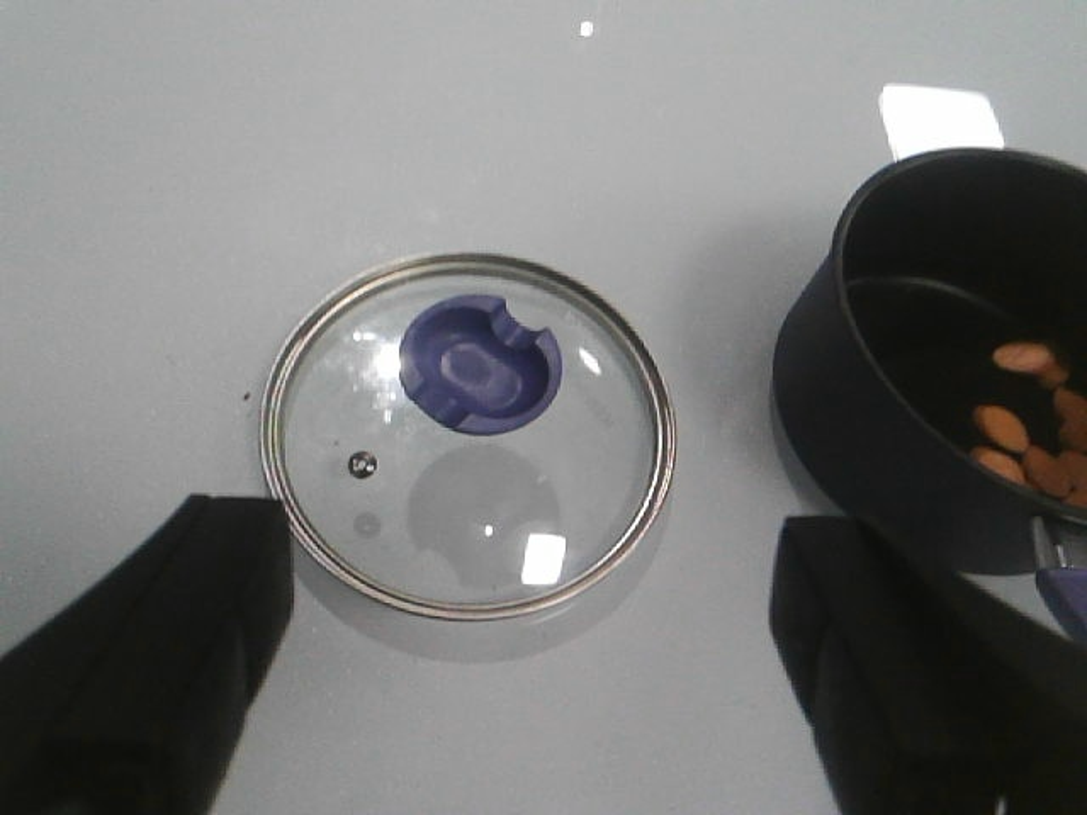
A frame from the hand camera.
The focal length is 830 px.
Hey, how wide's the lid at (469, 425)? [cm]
Approx. 17.2 cm
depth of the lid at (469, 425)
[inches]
Approx. 11.7 in
